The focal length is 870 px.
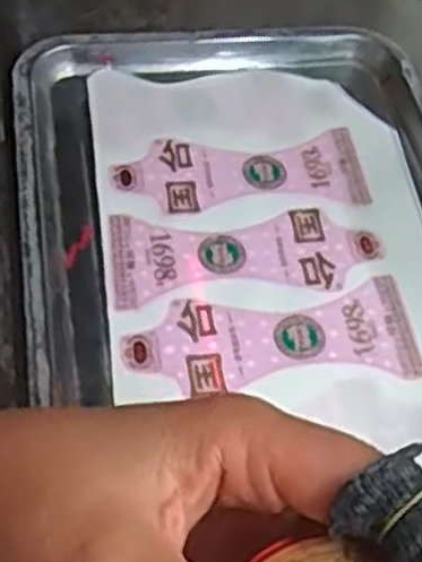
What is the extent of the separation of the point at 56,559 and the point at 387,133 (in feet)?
1.33

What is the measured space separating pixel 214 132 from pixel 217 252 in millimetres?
91

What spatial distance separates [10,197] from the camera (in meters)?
0.48

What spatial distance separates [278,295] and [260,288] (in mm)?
10

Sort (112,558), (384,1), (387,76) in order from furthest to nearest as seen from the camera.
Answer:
(384,1), (387,76), (112,558)

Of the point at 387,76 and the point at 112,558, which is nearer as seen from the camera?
the point at 112,558

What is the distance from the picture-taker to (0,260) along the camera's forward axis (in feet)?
1.51

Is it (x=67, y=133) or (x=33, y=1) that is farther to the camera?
(x=33, y=1)

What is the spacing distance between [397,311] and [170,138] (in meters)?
0.17

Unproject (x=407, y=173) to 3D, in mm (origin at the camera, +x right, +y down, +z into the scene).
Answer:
(120, -66, 526)

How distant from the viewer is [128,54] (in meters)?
0.56

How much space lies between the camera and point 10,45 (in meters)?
0.56

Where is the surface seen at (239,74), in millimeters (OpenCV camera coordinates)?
(19, -137, 566)

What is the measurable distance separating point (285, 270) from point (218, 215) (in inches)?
2.04

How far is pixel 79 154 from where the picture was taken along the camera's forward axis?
520mm

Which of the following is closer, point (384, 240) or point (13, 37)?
point (384, 240)

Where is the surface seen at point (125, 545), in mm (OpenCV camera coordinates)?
(-19, 59, 202)

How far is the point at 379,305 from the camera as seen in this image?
1.542 ft

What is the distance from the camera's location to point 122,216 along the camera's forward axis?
48.9 centimetres

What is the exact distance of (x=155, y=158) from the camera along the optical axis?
0.52 meters

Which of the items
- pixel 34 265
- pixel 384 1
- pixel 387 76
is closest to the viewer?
pixel 34 265

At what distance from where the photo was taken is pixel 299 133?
0.54 m

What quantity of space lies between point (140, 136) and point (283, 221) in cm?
10.3
